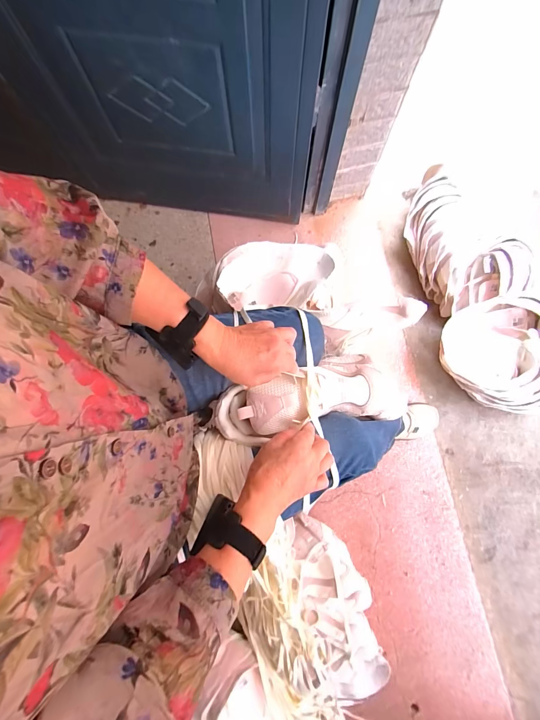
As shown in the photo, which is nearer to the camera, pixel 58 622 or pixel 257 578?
pixel 58 622

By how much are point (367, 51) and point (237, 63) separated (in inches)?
9.66

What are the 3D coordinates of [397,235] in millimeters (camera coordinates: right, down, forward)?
(405, -398, 1036)

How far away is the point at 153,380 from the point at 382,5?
0.717 metres

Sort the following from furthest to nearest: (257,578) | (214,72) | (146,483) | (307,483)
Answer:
(257,578) → (214,72) → (307,483) → (146,483)

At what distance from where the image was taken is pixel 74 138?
773 millimetres

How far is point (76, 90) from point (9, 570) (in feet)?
2.821

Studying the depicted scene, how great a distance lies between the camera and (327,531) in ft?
2.500

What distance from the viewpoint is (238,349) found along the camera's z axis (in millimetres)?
354

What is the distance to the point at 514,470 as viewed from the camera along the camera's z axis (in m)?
0.886

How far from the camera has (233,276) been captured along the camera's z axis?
0.608m

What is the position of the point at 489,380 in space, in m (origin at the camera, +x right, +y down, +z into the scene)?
(0.530, 0.050, 0.784)

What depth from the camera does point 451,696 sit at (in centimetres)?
76.4

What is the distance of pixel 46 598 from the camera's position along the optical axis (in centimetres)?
17.5

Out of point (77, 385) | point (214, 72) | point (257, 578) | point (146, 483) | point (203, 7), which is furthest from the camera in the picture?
point (257, 578)

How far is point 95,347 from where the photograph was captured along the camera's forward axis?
302mm

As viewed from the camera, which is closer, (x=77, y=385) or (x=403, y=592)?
(x=77, y=385)

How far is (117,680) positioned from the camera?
0.218 m

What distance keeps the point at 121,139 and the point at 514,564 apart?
4.715 feet

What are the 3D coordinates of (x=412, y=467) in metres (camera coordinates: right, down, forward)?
(0.378, 0.284, 0.861)

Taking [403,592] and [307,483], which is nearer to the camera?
[307,483]

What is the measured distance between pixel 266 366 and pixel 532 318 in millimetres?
840

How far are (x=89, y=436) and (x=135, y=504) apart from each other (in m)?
0.079
